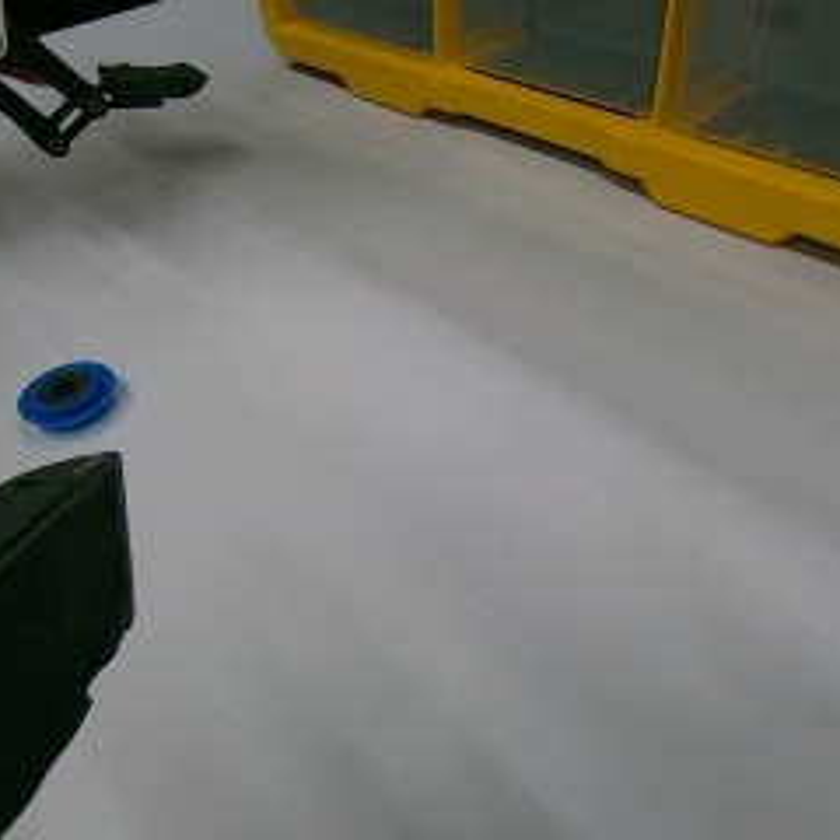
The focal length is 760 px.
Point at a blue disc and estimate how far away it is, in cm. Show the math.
Location: (68, 393)
Opposite edges: (19, 397), (117, 397)
Apparent size = 117 - 19 = 98 px
Physical size ~ 3.0 cm
Distance from the camera = focal length * physical size / apparent size = 760 * 3.0 / 98 = 23.3 cm
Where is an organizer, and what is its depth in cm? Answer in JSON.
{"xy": [806, 194], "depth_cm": 25.7}
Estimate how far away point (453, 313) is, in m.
0.261
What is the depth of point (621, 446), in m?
0.210
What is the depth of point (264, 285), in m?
0.283
